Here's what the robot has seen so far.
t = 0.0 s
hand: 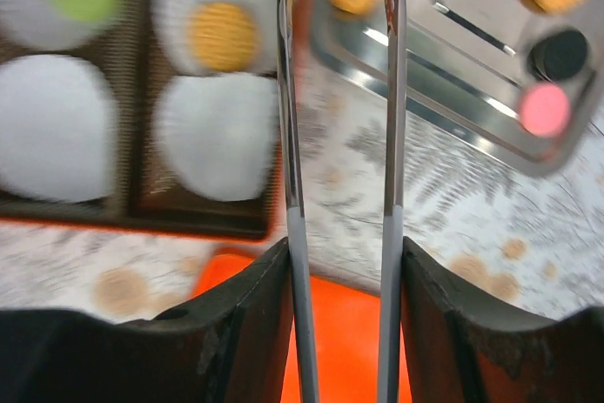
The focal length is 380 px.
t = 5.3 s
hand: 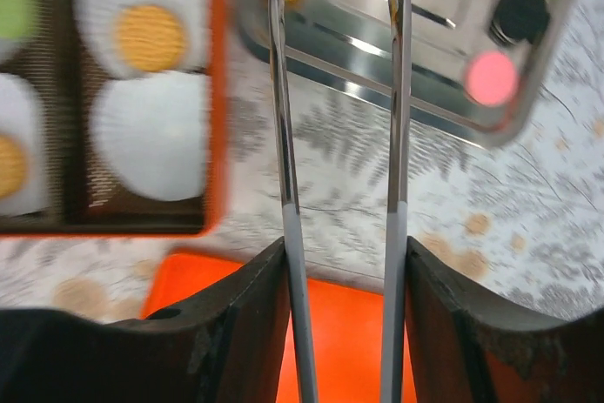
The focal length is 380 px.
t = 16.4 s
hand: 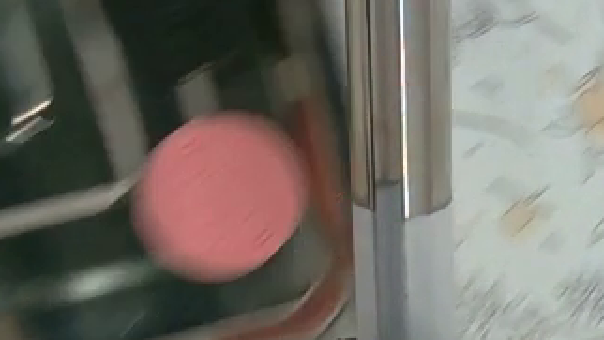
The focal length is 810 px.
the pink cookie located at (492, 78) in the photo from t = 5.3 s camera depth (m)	0.318
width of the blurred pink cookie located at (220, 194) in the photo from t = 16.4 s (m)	0.051
